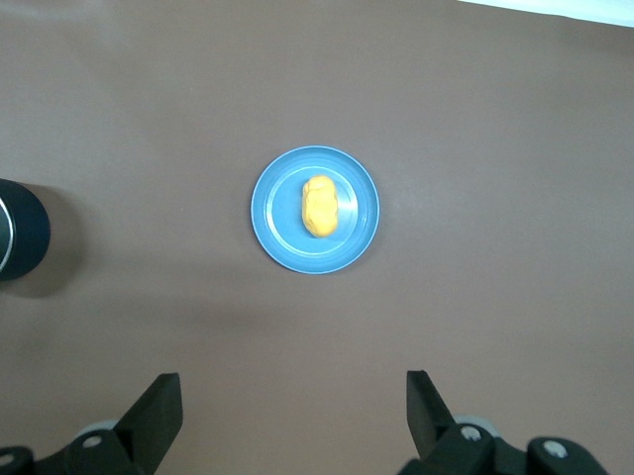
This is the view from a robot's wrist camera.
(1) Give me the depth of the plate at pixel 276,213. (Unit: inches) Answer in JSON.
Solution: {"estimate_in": 23.8}
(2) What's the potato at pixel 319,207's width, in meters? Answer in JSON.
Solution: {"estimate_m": 0.053}
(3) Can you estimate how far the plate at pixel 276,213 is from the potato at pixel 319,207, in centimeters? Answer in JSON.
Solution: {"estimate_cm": 7.9}
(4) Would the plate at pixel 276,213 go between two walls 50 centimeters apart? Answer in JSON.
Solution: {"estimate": true}
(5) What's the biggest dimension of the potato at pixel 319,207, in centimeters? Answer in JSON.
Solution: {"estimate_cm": 9.1}
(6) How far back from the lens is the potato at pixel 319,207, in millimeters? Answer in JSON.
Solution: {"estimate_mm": 562}
